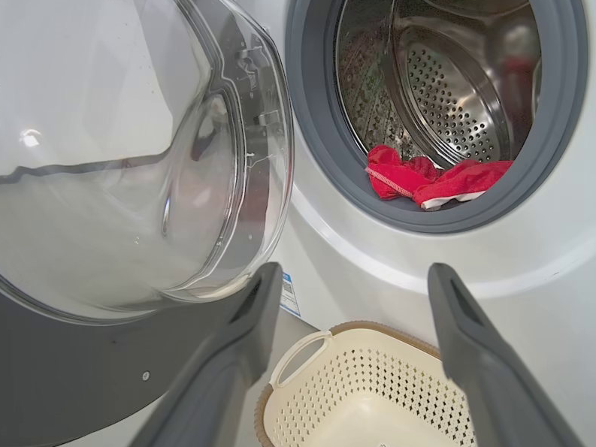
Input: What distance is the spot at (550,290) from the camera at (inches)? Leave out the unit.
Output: 12.8
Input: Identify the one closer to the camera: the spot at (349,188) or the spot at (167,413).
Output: spot at (167,413)
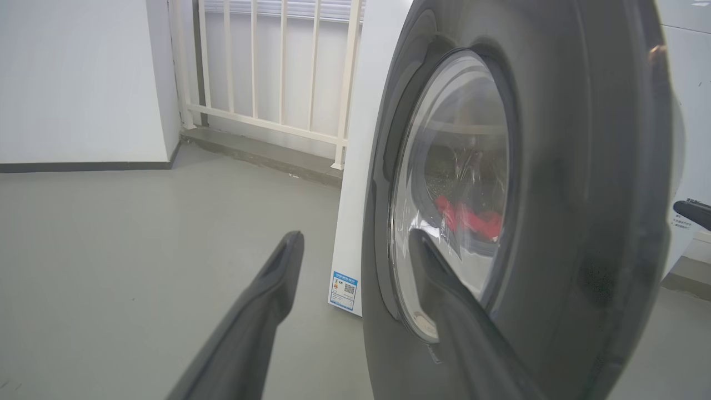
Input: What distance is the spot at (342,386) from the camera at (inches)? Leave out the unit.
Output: 22.7
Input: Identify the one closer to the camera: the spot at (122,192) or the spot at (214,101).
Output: spot at (122,192)
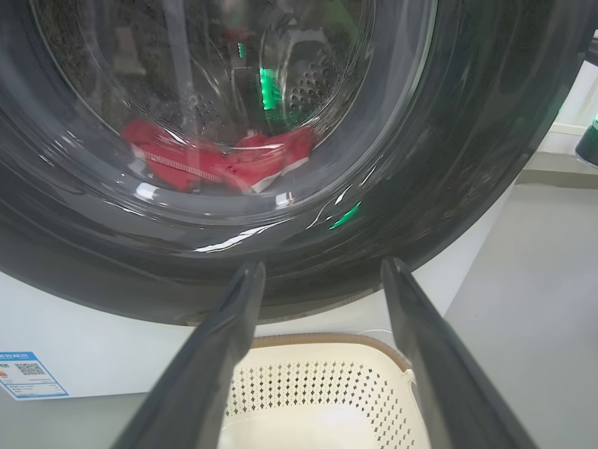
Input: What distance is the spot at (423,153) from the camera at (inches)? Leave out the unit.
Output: 9.7
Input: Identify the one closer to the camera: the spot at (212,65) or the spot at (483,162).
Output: spot at (483,162)
